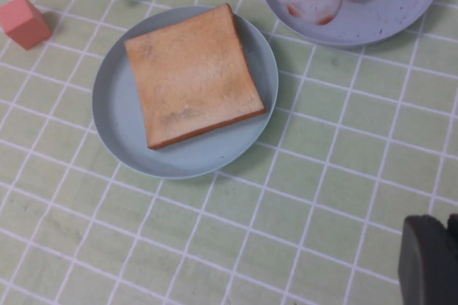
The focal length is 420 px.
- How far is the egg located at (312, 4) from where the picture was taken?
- roughly 453 mm
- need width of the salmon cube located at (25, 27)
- roughly 45 mm
